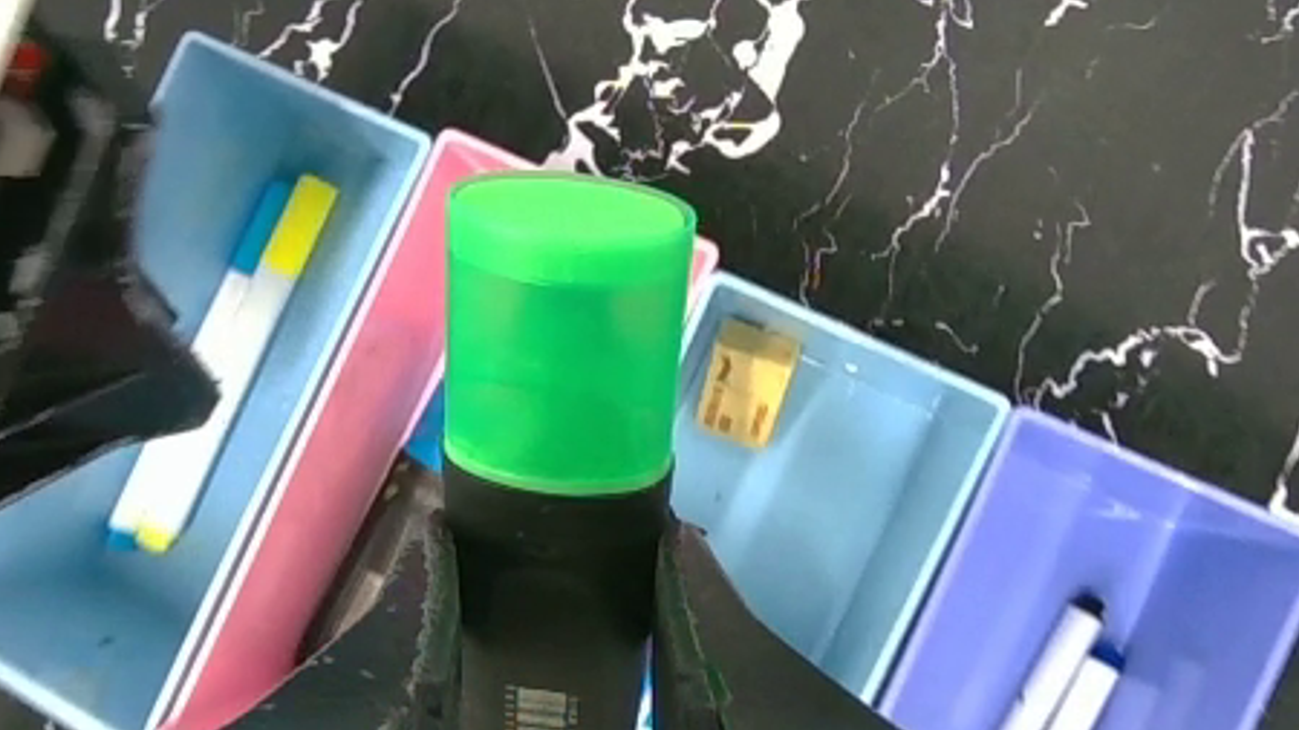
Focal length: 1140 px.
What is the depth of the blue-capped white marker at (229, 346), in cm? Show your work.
True span: about 12.4 cm
Opposite edges: (136, 547), (309, 176)
Span in pixels = sqrt((309 - 136)^2 + (547 - 176)^2) = 409 px
Distance from the camera = focal length * true span / span in pixels = 1140 * 12.4 / 409 = 34.6 cm
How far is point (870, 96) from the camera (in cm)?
33.2
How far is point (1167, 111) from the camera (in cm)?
32.0
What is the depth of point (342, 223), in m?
0.345
